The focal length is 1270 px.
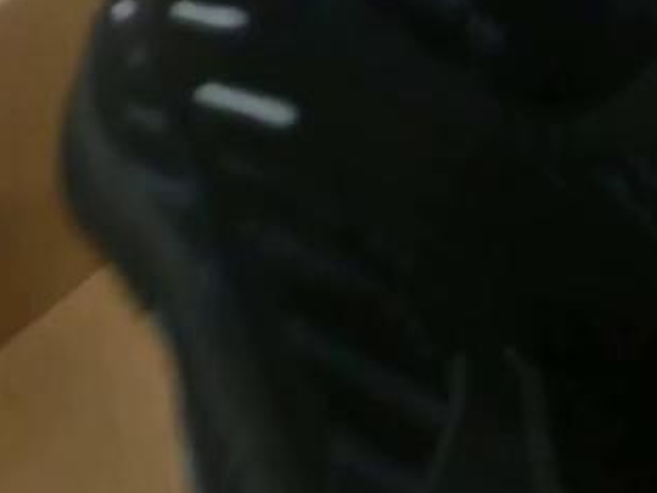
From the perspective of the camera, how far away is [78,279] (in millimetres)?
494

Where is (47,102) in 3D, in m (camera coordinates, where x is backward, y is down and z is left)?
(-0.443, -0.050, 0.097)

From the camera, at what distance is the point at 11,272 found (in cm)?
47.1

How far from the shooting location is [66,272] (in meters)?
0.489

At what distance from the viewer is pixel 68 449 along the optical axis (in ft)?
1.480

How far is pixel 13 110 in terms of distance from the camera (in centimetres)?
43.6

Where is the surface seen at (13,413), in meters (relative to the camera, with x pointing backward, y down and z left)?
(-0.466, 0.060, 0.113)

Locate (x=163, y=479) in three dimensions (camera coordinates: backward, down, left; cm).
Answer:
(-43.5, 7.8, 5.5)

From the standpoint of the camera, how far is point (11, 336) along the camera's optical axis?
487 millimetres

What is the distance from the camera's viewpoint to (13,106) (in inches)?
17.13

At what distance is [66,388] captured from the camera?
46.8cm

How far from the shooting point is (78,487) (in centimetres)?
44.1
